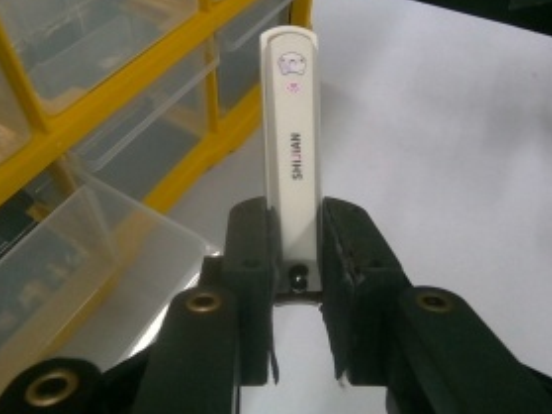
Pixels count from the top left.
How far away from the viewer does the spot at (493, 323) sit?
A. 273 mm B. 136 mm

A. 273 mm

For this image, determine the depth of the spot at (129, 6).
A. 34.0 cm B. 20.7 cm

B. 20.7 cm

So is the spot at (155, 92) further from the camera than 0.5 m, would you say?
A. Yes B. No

B. No

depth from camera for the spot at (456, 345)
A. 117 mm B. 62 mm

B. 62 mm

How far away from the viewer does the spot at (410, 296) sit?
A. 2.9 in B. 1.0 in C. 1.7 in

A. 2.9 in

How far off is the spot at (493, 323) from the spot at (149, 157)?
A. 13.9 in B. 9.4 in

B. 9.4 in

